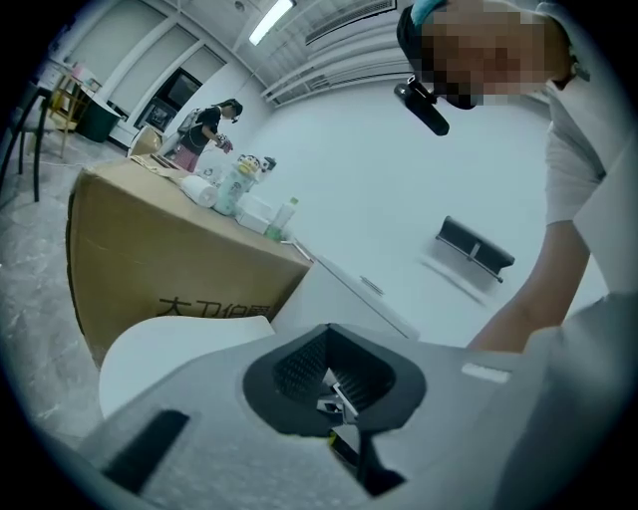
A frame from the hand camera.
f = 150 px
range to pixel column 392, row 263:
594 mm
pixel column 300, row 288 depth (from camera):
473 mm
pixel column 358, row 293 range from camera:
369 mm
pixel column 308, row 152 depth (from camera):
1156 mm
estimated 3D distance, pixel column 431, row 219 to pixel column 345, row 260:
423 mm
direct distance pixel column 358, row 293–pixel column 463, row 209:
586 mm
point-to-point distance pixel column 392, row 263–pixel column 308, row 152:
1146 mm
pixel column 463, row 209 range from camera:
491 mm
